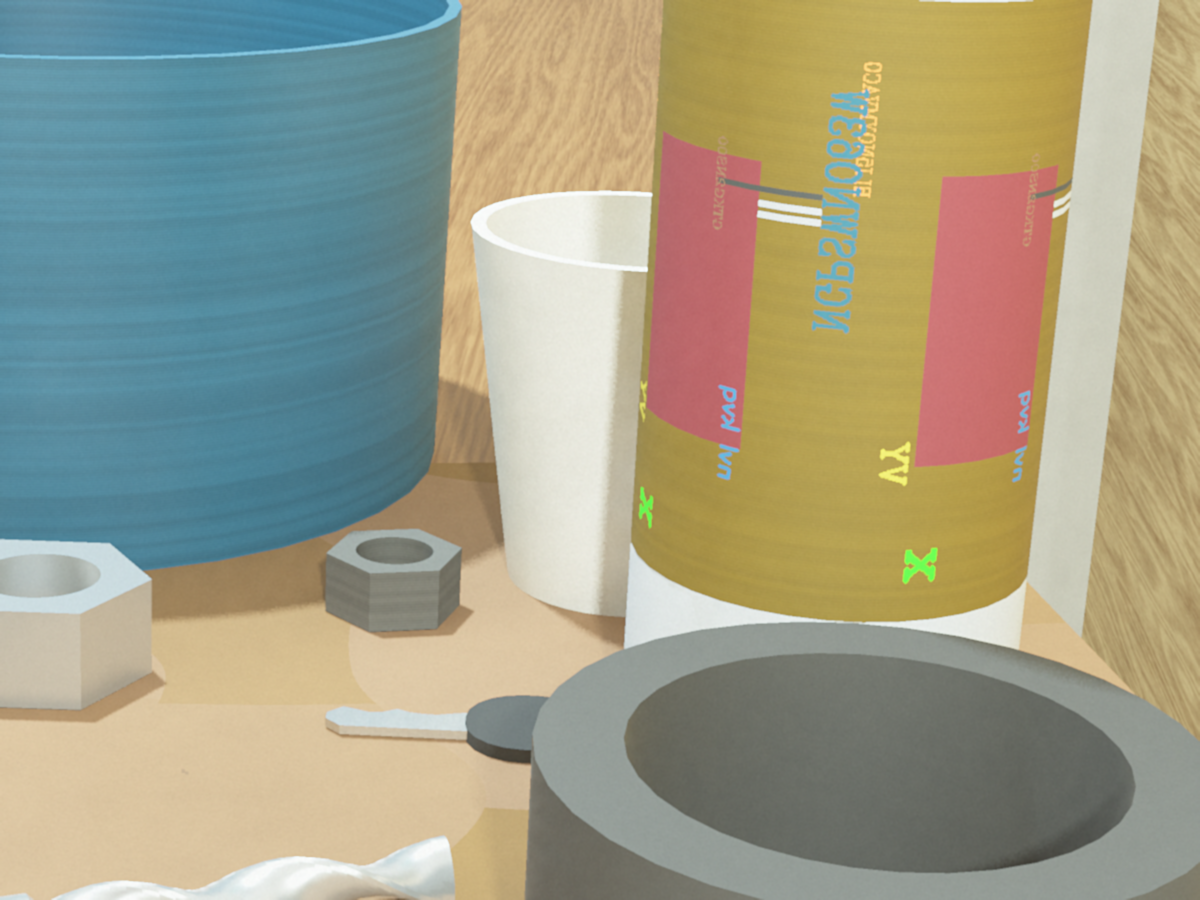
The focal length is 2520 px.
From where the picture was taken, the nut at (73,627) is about 0.483 m away.
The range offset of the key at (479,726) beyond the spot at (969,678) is 0.077 m.
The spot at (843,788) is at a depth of 0.419 m.
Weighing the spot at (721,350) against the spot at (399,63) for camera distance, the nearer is the spot at (721,350).
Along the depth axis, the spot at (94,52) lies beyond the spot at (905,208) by 0.287 m.
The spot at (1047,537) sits 2.989 m from the camera.
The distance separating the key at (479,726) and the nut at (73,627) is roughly 0.080 m.
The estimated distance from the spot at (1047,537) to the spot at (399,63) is 2.495 m.
